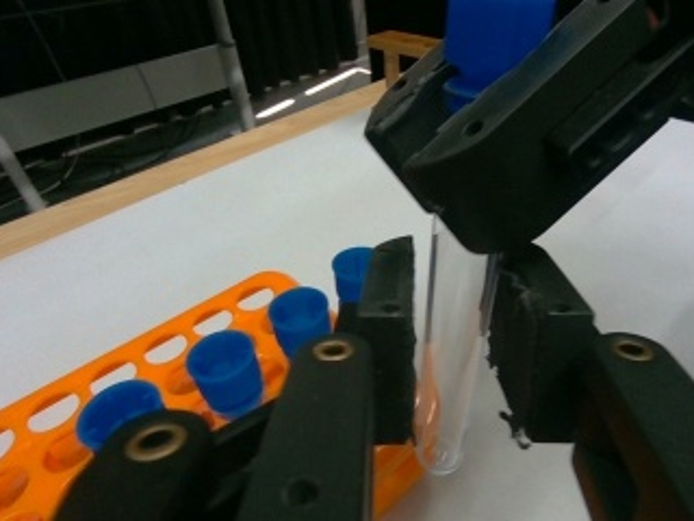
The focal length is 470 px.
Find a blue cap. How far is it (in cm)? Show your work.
Position in the image: (222, 367)
Opposite edges: (199, 388), (255, 360)
Apparent size = sqrt((255 - 199)^2 + (388 - 360)^2) = 63 px
Real size: about 1.4 cm
Depth = focal length * real size / apparent size = 470 * 1.4 / 63 = 10.4 cm
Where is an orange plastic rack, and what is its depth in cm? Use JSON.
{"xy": [18, 454], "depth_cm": 16.9}
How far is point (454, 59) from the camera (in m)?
0.08
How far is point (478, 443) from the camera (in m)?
0.22
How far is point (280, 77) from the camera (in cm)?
238.3
